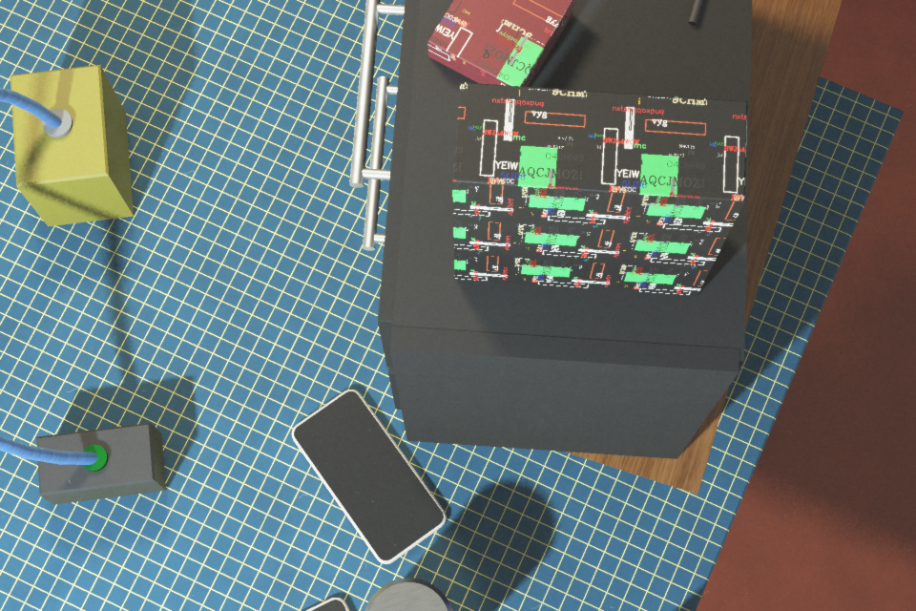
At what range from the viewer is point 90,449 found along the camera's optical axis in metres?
1.38

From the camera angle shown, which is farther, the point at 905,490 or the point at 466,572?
the point at 905,490

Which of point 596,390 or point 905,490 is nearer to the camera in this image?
point 596,390

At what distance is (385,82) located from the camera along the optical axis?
4.688 ft

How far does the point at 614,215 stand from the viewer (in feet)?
3.18

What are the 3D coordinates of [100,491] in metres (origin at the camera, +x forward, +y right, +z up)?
(1.389, -0.306, -0.159)

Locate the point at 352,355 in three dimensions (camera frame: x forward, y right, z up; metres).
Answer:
(1.460, -0.095, -0.045)

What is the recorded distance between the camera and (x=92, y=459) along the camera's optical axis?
4.498 ft

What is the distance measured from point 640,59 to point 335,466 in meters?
0.47

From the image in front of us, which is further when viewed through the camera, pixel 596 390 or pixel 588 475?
pixel 588 475

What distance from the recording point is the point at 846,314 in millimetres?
2352

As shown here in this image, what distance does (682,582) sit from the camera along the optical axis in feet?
4.61

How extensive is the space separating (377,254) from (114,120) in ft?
0.87

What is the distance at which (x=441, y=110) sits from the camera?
115.9cm

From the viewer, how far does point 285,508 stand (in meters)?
1.42

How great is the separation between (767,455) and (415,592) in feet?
3.64

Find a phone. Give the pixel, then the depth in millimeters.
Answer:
(368,476), 1422 millimeters

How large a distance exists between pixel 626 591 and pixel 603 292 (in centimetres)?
38.3
